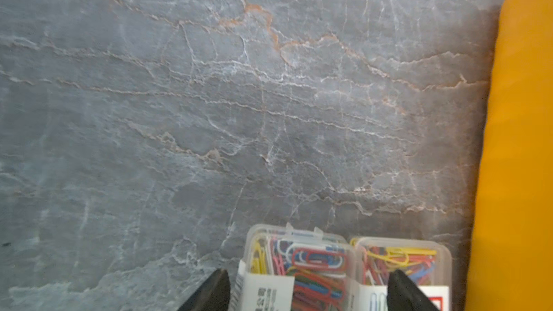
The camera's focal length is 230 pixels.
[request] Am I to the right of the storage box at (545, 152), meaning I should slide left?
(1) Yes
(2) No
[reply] 2
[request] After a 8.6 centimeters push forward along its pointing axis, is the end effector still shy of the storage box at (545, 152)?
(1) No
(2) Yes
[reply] 1
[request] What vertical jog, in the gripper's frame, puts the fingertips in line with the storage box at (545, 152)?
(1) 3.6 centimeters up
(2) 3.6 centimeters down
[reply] 1
